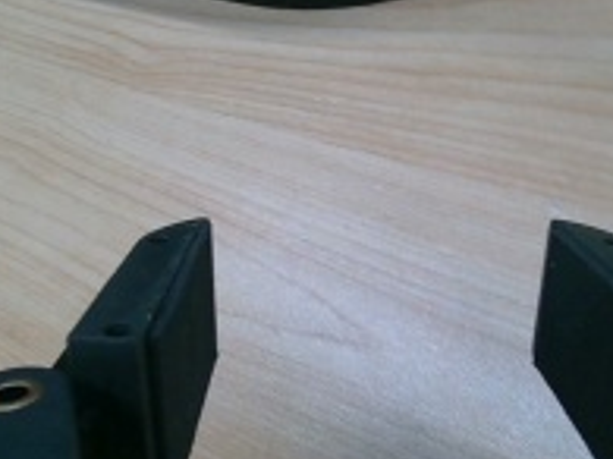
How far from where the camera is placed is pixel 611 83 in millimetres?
177

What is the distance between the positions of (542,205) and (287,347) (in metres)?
0.066

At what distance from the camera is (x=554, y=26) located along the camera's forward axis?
0.194 metres

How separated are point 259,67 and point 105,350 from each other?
0.146 metres

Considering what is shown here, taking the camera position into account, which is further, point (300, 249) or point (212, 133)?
point (212, 133)

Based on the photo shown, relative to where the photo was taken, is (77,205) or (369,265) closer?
(369,265)

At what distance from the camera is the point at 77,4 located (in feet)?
0.792

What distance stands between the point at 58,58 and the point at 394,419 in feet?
0.532

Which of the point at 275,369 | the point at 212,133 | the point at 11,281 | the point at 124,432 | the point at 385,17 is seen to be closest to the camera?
the point at 124,432

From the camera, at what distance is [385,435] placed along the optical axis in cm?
12.8

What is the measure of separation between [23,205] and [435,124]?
110 mm

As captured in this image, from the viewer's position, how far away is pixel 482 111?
177 millimetres

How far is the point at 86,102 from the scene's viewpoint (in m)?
0.206

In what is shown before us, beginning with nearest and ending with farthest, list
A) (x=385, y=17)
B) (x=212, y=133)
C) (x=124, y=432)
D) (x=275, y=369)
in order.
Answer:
(x=124, y=432) < (x=275, y=369) < (x=212, y=133) < (x=385, y=17)

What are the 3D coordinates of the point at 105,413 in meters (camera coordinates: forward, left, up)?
(0.072, 0.021, -0.019)

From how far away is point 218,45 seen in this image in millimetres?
213

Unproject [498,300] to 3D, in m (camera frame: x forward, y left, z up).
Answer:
(0.142, -0.040, -0.015)

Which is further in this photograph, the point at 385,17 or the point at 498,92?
the point at 385,17

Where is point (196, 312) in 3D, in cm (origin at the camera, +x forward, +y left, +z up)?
(9.0, 1.4, -1.1)

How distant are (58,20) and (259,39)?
0.076 m

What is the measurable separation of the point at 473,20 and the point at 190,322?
0.494ft

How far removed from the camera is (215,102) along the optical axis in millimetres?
196

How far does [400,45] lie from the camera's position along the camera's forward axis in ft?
0.653
